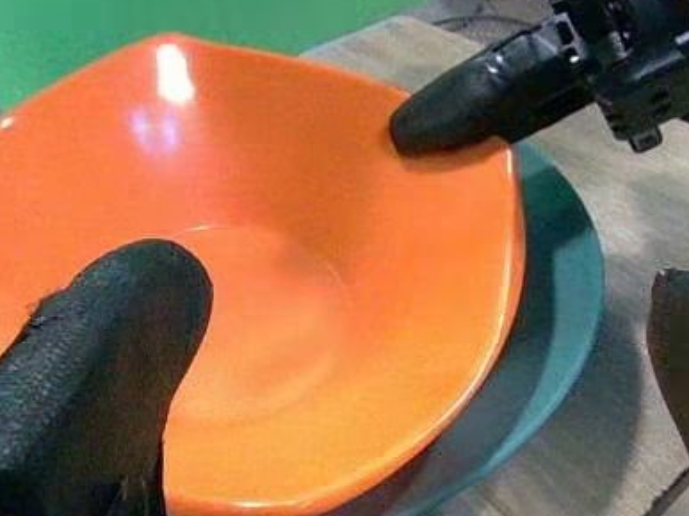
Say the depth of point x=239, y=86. 30.5 cm
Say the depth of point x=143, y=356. 8.0 cm
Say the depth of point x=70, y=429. 6.5 cm
